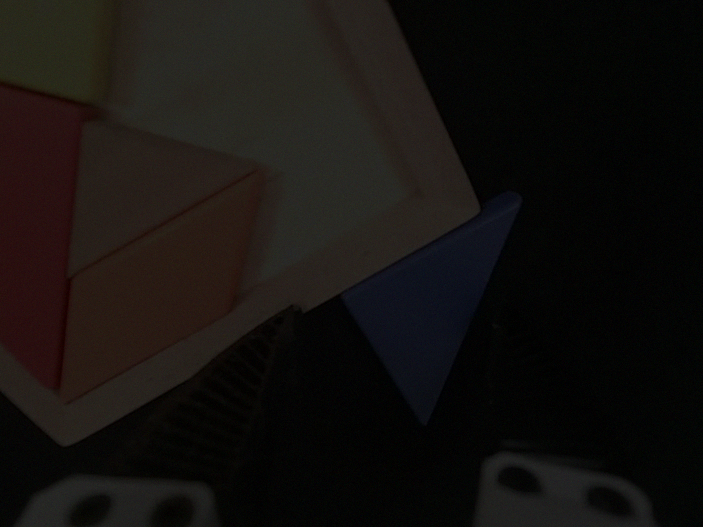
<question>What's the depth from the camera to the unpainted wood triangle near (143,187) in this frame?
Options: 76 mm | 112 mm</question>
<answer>112 mm</answer>
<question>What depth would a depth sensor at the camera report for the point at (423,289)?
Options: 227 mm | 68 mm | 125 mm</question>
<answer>125 mm</answer>
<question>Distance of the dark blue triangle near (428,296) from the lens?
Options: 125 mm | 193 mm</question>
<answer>125 mm</answer>
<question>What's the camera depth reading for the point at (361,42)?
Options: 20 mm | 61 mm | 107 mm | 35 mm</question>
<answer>107 mm</answer>
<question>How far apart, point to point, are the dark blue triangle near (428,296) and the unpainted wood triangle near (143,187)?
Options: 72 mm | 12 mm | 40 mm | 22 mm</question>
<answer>72 mm</answer>
